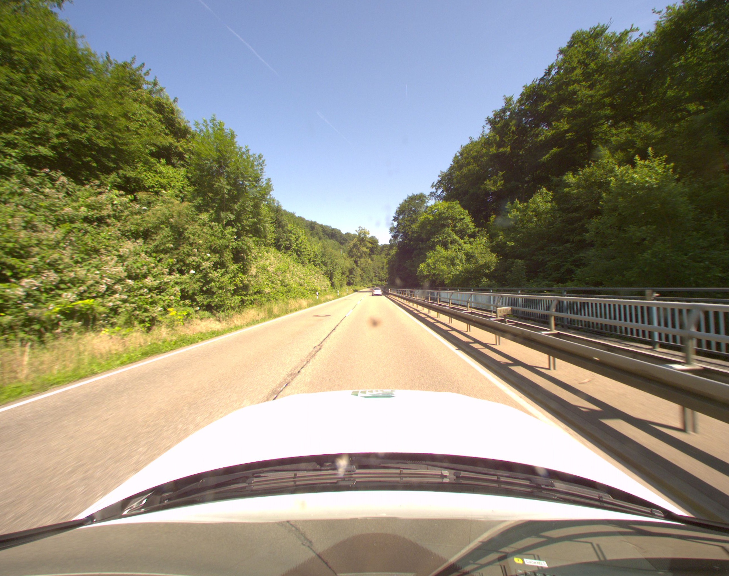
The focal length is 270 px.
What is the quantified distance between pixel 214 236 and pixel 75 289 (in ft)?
15.4

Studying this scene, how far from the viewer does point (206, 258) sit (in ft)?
35.0

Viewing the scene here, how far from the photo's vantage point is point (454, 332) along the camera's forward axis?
27.8ft

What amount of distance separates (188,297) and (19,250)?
5.60 meters

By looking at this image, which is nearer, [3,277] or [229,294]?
[3,277]

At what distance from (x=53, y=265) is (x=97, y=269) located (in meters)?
1.09

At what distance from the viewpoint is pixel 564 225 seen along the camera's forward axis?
24.8 meters

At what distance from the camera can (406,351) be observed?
652 cm

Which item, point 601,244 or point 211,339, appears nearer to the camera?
point 211,339

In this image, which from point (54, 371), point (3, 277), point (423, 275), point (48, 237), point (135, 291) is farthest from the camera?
point (423, 275)

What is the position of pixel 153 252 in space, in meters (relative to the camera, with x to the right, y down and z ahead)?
(-8.36, -1.28, 10.56)

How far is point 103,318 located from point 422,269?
32.5 m

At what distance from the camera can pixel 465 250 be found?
34.2 metres

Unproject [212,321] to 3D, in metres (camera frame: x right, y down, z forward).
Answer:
(-5.81, 1.28, 10.08)

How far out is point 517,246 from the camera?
118 feet

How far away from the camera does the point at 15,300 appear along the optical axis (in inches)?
236

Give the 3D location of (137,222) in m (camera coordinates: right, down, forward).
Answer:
(-8.72, -2.39, 10.27)

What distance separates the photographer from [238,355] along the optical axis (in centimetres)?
646

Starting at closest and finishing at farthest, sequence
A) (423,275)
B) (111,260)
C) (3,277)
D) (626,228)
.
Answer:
(3,277) → (111,260) → (626,228) → (423,275)

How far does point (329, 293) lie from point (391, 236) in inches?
1612

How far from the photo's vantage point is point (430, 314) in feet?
46.0

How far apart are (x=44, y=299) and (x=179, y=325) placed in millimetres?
2853

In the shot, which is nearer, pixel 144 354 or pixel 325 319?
pixel 144 354
